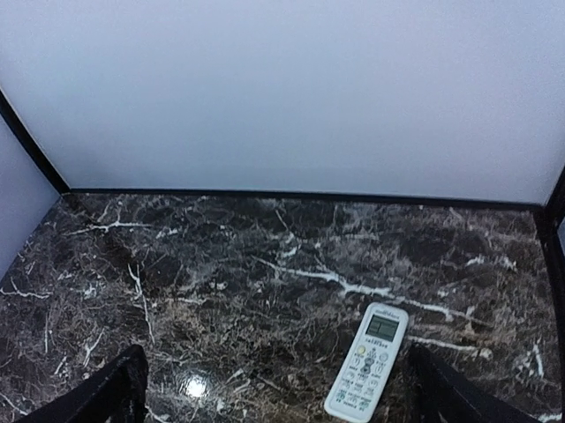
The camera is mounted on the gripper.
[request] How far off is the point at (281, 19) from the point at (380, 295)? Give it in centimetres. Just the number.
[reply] 35.5
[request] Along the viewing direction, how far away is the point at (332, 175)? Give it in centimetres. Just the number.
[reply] 47.7
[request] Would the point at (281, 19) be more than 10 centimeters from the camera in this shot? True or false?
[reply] true
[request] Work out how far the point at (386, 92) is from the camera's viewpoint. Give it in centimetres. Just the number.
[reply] 34.6
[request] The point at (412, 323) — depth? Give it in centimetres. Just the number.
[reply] 30.5
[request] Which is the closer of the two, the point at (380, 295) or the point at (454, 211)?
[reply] point at (380, 295)
